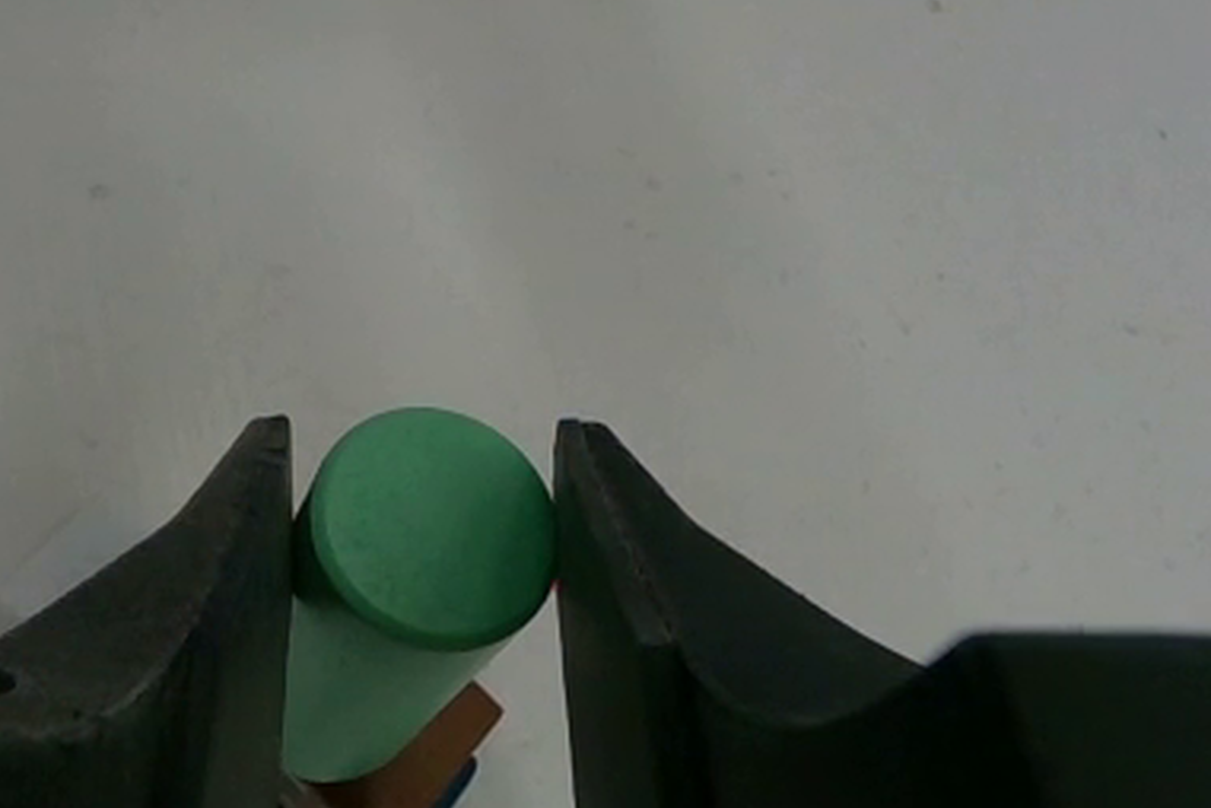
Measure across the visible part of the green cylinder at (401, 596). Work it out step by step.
Physical size: about 1.8 cm
Endpoints: (295, 590), (540, 605)
Size in the image = sqrt((540 - 295)^2 + (605 - 590)^2) = 245 px
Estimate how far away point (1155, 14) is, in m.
0.508
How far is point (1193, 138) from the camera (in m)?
0.470
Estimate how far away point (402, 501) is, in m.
0.119
